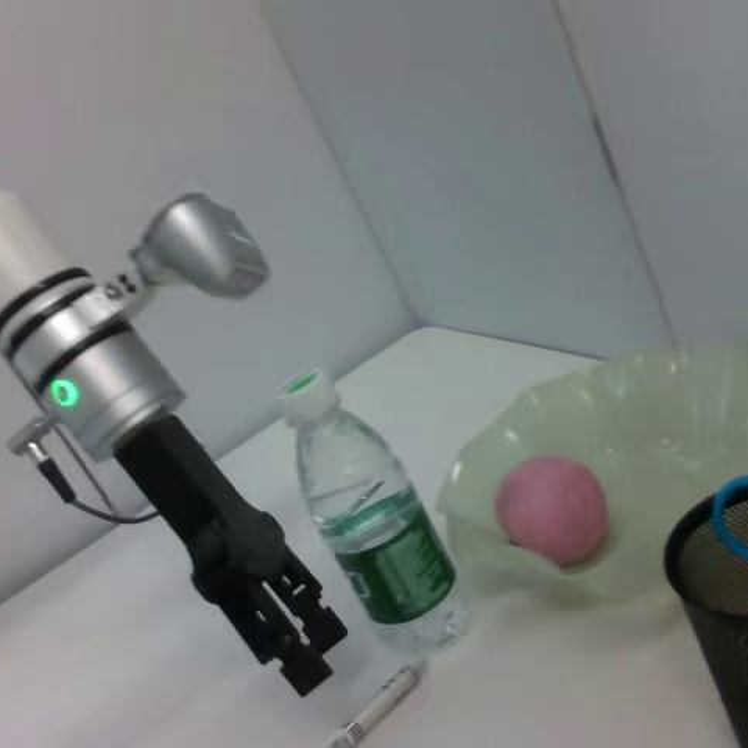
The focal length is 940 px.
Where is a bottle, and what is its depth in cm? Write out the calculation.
Location: (362, 499)
Opposite edges: (295, 377), (438, 645)
Size in pixels = √((438 − 295)² + (645 − 377)²) = 304 px
True size ≈ 17.9 cm
Depth = focal length × true size ÷ size in pixels = 940 × 17.9 ÷ 304 = 55.3 cm
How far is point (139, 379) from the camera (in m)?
0.475
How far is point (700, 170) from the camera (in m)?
0.565
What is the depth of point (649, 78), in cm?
55.7
